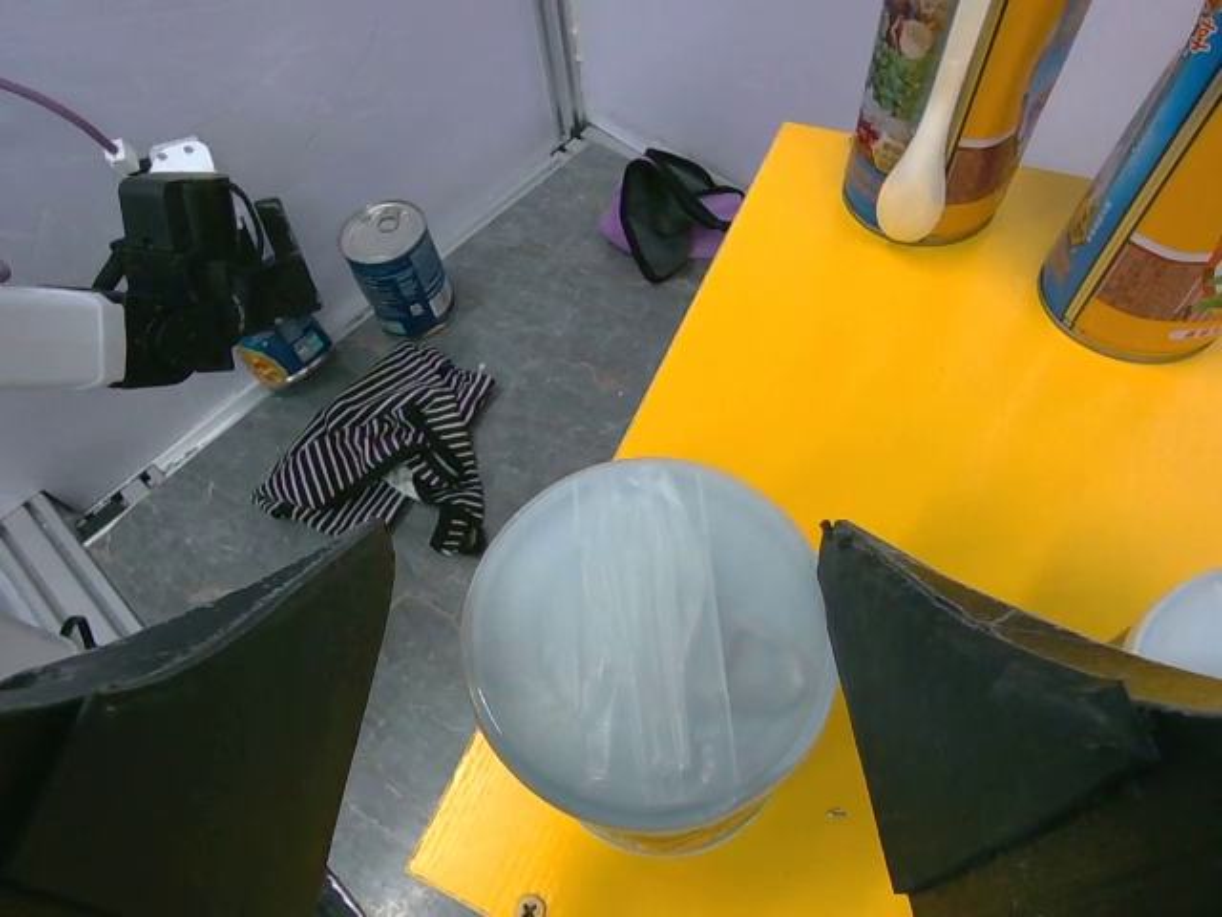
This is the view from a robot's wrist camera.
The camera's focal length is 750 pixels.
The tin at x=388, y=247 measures 0.079 m across.
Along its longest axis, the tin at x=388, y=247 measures 0.133 m.
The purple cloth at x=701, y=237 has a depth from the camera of 0.776 m.
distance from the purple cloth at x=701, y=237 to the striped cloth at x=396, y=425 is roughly 0.366 m
